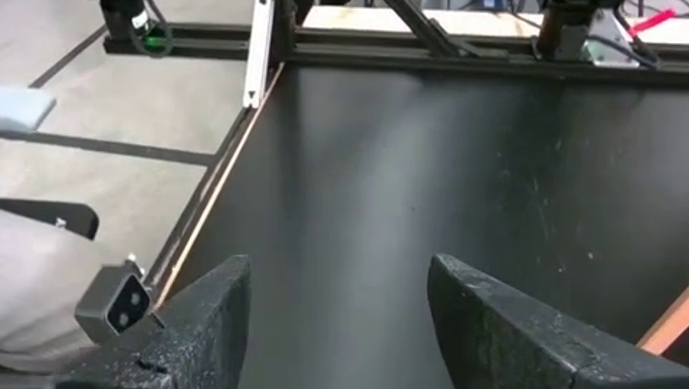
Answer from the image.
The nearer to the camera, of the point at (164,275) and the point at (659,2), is the point at (164,275).
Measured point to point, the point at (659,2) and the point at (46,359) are 3.10 meters apart.
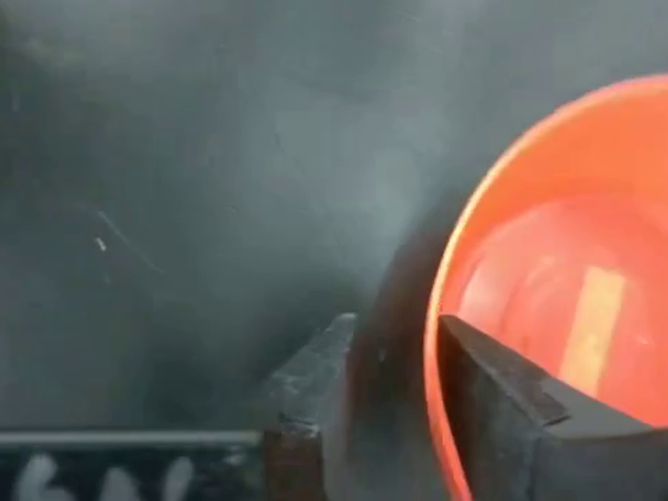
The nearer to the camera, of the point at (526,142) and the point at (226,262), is the point at (526,142).
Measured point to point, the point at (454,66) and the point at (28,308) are 0.14 meters apart.
